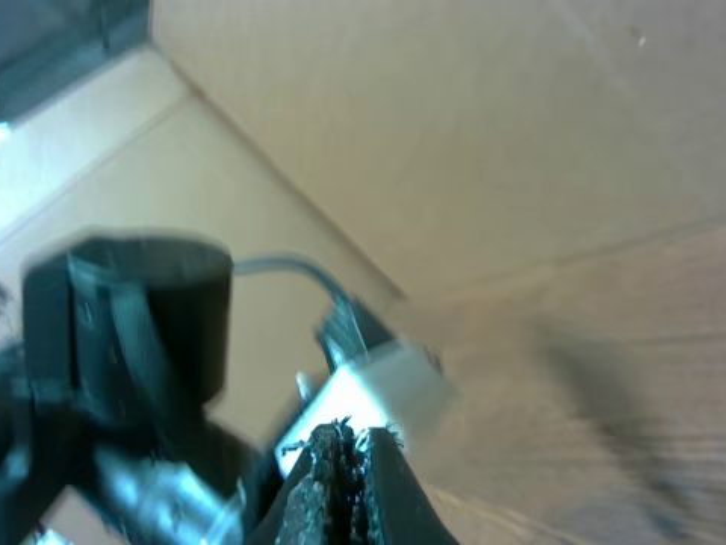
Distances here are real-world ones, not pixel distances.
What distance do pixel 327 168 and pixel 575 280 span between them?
0.481 meters

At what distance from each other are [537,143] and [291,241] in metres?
0.629

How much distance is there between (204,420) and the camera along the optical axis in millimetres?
192

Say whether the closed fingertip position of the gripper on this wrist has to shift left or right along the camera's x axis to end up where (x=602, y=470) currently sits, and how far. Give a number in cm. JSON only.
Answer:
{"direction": "right", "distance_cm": 21.3}

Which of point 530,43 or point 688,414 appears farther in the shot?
point 530,43

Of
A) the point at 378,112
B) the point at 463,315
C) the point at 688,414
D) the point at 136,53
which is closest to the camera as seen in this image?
the point at 688,414

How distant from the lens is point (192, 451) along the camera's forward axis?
0.624 ft

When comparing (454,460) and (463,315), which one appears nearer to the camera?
(454,460)

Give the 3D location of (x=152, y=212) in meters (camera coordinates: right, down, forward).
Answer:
(-0.424, -0.120, 0.984)

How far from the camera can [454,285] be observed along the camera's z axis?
0.952m

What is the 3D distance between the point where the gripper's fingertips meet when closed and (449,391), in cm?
5.9

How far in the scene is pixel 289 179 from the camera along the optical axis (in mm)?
1049

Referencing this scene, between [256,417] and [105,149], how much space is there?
0.615 metres

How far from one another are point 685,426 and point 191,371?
16.09 inches

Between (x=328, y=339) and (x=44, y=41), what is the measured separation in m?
3.137

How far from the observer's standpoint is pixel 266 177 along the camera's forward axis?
1094 mm

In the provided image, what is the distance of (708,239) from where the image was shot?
52.7cm

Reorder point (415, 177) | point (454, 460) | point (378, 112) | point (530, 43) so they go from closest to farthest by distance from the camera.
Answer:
1. point (530, 43)
2. point (454, 460)
3. point (378, 112)
4. point (415, 177)

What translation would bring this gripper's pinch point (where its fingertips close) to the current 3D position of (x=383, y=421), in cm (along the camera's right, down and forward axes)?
(0.5, 0.2, 2.5)

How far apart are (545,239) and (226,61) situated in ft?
2.015

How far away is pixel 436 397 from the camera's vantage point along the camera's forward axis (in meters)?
0.140

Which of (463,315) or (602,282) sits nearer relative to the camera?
(602,282)

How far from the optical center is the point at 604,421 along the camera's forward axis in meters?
0.470

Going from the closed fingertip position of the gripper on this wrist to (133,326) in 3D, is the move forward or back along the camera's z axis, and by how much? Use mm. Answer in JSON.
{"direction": "forward", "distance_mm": 66}

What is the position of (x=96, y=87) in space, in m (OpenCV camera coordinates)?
(-0.536, -0.372, 0.977)

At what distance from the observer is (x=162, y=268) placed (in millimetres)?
176

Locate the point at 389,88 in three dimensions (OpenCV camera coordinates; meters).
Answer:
(0.037, -0.255, 0.679)
